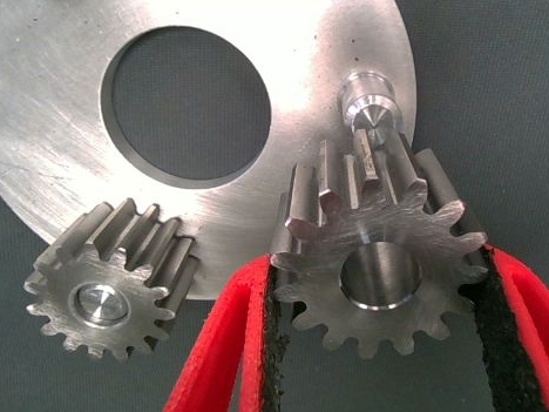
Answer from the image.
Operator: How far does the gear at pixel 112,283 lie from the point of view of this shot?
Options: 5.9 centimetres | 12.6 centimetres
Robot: 12.6 centimetres
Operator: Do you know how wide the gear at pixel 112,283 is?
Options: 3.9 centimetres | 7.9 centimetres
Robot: 3.9 centimetres
